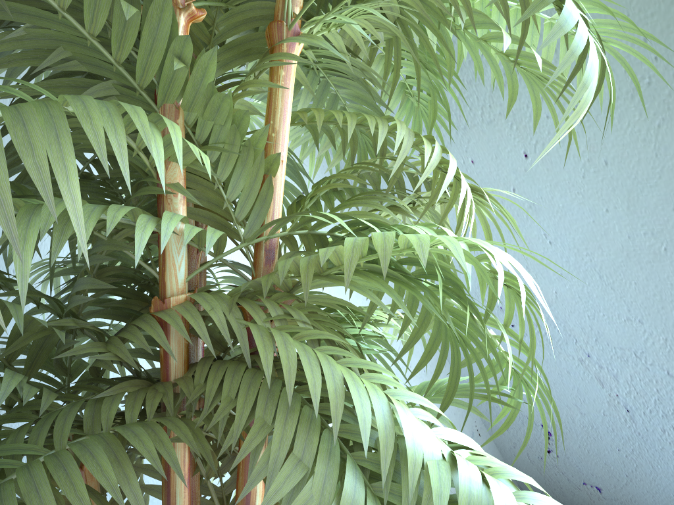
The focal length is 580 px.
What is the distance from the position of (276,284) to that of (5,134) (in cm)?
35

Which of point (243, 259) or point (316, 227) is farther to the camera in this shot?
point (243, 259)

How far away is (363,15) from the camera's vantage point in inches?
23.8

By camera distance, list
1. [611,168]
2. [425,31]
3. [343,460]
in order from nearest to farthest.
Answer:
[343,460] → [425,31] → [611,168]

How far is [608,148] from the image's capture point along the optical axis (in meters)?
1.24

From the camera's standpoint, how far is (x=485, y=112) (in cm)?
140

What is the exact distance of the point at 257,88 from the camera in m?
0.64

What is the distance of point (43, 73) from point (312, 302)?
0.65 metres

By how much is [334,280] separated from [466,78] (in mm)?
1029

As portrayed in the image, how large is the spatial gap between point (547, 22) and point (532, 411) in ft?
1.54

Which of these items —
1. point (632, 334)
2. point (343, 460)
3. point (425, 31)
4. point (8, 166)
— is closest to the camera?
point (343, 460)

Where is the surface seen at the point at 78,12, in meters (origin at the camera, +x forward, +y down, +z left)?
(0.44, -0.18, 0.19)

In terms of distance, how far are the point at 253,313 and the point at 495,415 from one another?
197 cm

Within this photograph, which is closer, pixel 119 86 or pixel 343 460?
pixel 343 460

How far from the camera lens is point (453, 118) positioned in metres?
1.48

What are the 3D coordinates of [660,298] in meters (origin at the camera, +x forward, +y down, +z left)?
(1.38, 0.11, -0.76)

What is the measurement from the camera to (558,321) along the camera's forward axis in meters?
1.67

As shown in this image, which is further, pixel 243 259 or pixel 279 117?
pixel 243 259

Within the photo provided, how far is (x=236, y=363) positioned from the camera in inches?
18.9

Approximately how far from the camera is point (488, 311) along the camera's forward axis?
595 millimetres

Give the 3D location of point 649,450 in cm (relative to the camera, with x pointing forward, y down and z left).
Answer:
(174, 59, -93)

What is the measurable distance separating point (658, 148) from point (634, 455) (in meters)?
1.08

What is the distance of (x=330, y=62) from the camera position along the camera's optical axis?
697 mm
